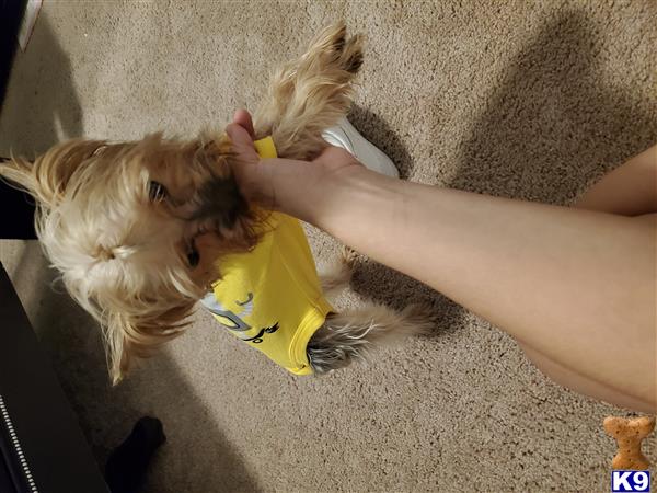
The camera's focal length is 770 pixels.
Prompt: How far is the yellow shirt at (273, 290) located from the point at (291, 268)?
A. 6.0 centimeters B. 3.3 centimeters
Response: B

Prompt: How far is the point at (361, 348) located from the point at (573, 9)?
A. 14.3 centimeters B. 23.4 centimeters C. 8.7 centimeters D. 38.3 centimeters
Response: D

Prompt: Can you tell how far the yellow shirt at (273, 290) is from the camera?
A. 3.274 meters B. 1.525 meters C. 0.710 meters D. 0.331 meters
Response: C

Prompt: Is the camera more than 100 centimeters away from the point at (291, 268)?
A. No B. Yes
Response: A

